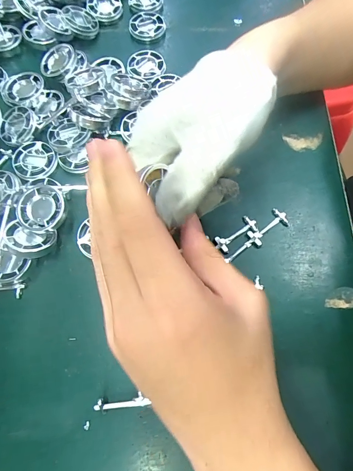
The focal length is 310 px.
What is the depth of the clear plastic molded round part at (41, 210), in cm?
25.0
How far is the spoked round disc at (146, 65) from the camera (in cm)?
32.0
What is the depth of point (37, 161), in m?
0.28
